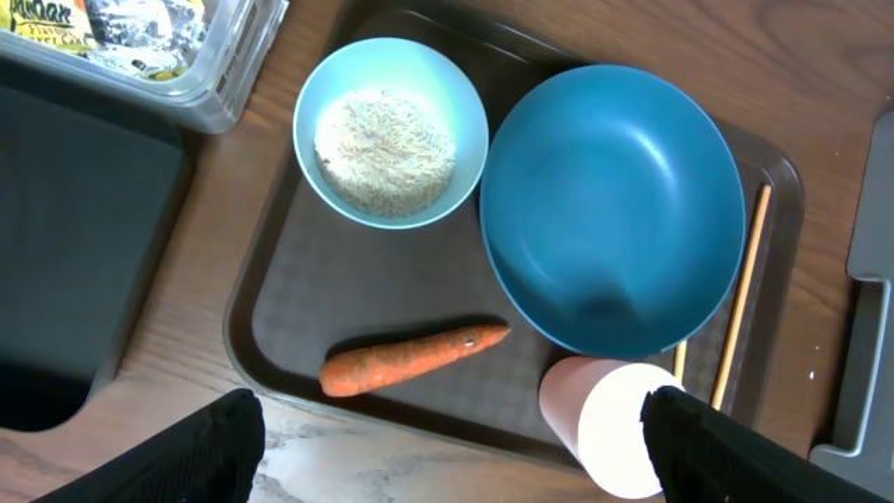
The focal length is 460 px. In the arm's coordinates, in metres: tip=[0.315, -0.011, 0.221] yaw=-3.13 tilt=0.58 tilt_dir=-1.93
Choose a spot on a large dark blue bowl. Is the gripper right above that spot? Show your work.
Large dark blue bowl: at (612, 201)
Where the gripper would land: (372, 324)
Gap right in the picture ≈ 0.183 m
Gap up in the picture ≈ 0.095 m
Picture right, in the arm's axes = (cos(yaw), sin(yaw)) = (cos(-3.13), sin(-3.13)) = (-1.000, -0.012)
Picture up, in the arm's axes = (-sin(yaw), cos(yaw)) = (0.012, -1.000)
Move = gap right · picture right + gap up · picture up = 0.183 · (-1.000, -0.012) + 0.095 · (0.012, -1.000) = (-0.182, -0.097) m
Target = tip + move = (0.315, -0.011) + (-0.182, -0.097) = (0.133, -0.108) m
Length of the move = √((-0.182)² + (-0.097)²) = 0.206 m
Lined up (within 0.02 m)? 0.206 ≥ 0.02, so no
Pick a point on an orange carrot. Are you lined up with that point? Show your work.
Orange carrot: at (368, 369)
Where the gripper would land: (372, 324)
Gap right in the picture ≈ -0.004 m
Gap up in the picture ≈ -0.026 m
Picture right, in the arm's axes = (cos(yaw), sin(yaw)) = (cos(-3.13), sin(-3.13)) = (-1.000, -0.012)
Picture up, in the arm's axes = (-sin(yaw), cos(yaw)) = (0.012, -1.000)
Move = gap right · picture right + gap up · picture up = -0.004 · (-1.000, -0.012) + (-0.026) · (0.012, -1.000) = (0.004, 0.026) m
Target = tip + move = (0.315, -0.011) + (0.004, 0.026) = (0.319, 0.015) m
Length of the move = √(0.004² + 0.026²) = 0.026 m
Lined up (within 0.02 m)? 0.026 ≥ 0.02, so no
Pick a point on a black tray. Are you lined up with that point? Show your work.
Black tray: at (333, 294)
Where the gripper would land: (372, 324)
Gap right in the picture ≈ -0.027 m
Gap up in the picture ≈ 0.020 m
Picture right, in the arm's axes = (cos(yaw), sin(yaw)) = (cos(-3.13), sin(-3.13)) = (-1.000, -0.012)
Picture up, in the arm's axes = (-sin(yaw), cos(yaw)) = (0.012, -1.000)
Move = gap right · picture right + gap up · picture up = -0.027 · (-1.000, -0.012) + 0.020 · (0.012, -1.000) = (0.027, -0.020) m
Target = tip + move = (0.315, -0.011) + (0.027, -0.020) = (0.342, -0.031) m
Length of the move = √(0.027² + (-0.020)²) = 0.034 m
Lined up (within 0.02 m)? 0.034 ≥ 0.02, so no
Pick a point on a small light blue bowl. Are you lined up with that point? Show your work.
Small light blue bowl: at (380, 63)
Where the gripper would land: (372, 324)
Gap right in the picture ≈ -0.001 m
Gap up in the picture ≈ 0.171 m
Picture right, in the arm's axes = (cos(yaw), sin(yaw)) = (cos(-3.13), sin(-3.13)) = (-1.000, -0.012)
Picture up, in the arm's axes = (-sin(yaw), cos(yaw)) = (0.012, -1.000)
Move = gap right · picture right + gap up · picture up = -0.001 · (-1.000, -0.012) + 0.171 · (0.012, -1.000) = (0.003, -0.171) m
Target = tip + move = (0.315, -0.011) + (0.003, -0.171) = (0.318, -0.182) m
Length of the move = √(0.003² + (-0.171)²) = 0.171 m
Lined up (within 0.02 m)? 0.171 ≥ 0.02, so no
